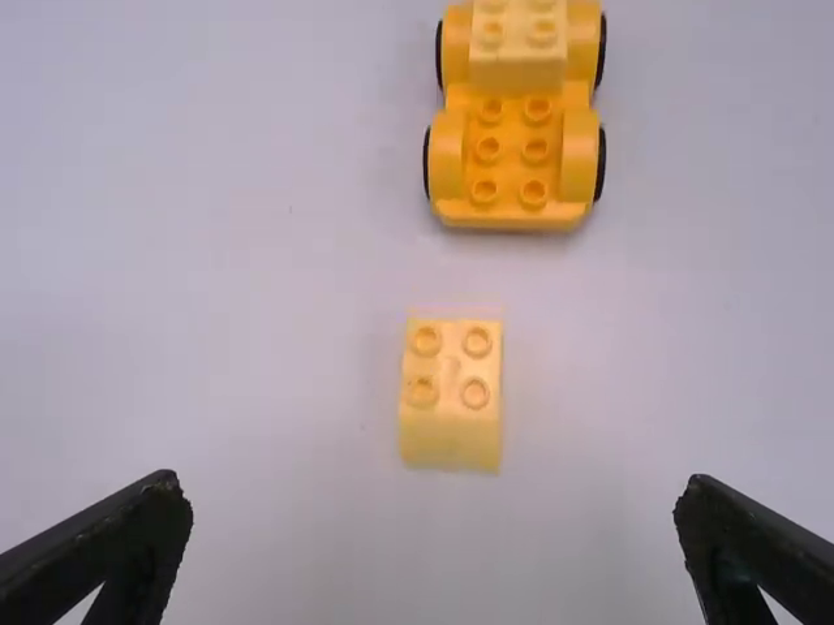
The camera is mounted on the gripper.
the yellow block forward separation from the gripper tips along the approach axis: 2.2 inches.
